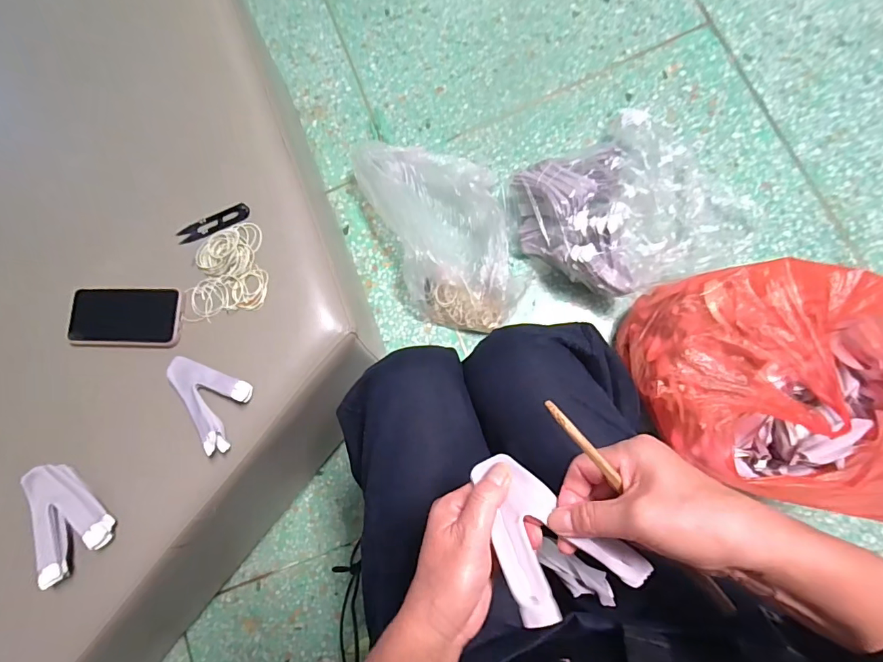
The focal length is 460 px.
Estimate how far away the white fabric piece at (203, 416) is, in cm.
54.5
